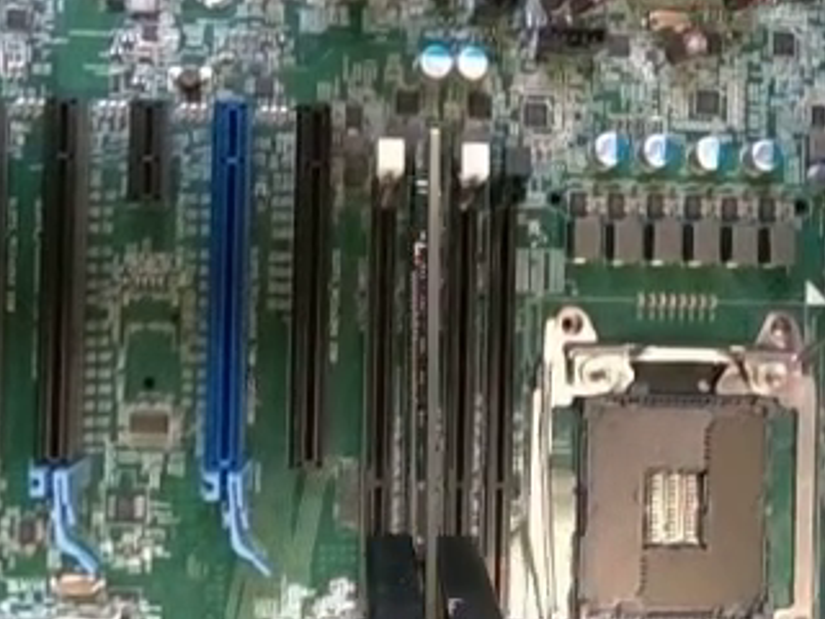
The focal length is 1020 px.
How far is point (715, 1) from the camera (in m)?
0.269
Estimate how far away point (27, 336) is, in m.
0.254
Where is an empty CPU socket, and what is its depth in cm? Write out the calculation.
Pixel: (681, 475)
Endpoints: (670, 617), (676, 406)
Span in the image = √((676 − 670)² + (617 − 406)²) = 211 px
Physical span ≈ 5.5 cm
Depth = focal length × physical span / span in the image = 1020 × 5.5 / 211 = 26.6 cm
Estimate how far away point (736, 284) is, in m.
0.267
